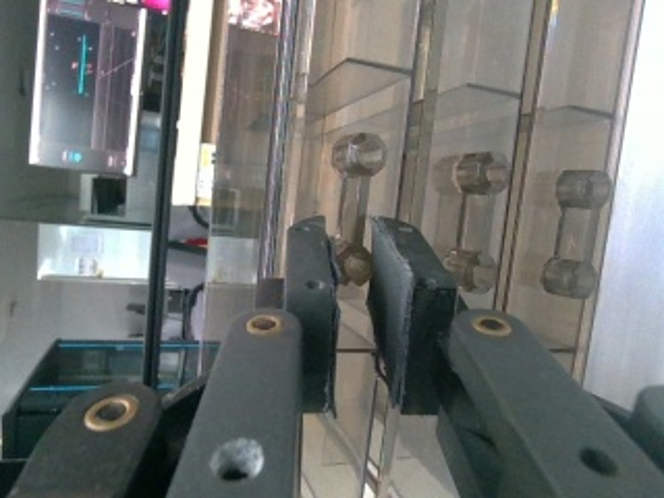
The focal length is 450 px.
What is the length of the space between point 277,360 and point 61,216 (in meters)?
3.86

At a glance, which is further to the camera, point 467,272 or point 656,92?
point 656,92

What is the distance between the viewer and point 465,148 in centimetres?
12.1

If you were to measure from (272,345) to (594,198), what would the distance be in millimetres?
101

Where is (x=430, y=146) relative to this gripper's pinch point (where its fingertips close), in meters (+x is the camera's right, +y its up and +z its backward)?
(0.022, 0.028, -0.005)

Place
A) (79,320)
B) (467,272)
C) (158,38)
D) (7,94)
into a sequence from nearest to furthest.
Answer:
(467,272) < (158,38) < (7,94) < (79,320)

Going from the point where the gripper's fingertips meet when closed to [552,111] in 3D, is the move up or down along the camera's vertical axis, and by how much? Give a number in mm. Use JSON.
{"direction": "up", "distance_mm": 40}

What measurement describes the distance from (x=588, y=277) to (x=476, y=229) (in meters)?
0.04

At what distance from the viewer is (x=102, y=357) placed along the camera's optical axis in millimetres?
1518

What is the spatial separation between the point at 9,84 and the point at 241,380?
3.98 m

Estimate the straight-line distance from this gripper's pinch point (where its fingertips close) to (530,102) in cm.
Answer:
6.7

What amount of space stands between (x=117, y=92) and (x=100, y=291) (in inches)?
94.46

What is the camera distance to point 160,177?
3.374 ft

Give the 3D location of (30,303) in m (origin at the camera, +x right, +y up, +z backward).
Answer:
(-2.281, -0.415, -3.242)

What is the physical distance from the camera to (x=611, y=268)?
0.457ft

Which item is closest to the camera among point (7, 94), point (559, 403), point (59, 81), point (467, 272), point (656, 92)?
point (559, 403)

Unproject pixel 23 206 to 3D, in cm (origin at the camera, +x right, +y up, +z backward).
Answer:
(-231.0, 32.0, -321.4)

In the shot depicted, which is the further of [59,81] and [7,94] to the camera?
[7,94]

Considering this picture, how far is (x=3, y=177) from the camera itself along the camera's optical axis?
3006 millimetres

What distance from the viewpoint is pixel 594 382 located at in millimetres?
141

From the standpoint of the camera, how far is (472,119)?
0.12 meters

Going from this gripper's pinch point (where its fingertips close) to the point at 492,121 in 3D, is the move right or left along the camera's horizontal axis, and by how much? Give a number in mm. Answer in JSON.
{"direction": "right", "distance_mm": 40}

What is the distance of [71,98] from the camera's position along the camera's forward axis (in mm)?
1413

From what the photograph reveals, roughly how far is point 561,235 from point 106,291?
12.419 feet

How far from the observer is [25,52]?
322.1 centimetres

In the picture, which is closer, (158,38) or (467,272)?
(467,272)

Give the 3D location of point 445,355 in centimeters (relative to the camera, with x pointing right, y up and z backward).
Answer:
(1.9, -1.8, -7.8)
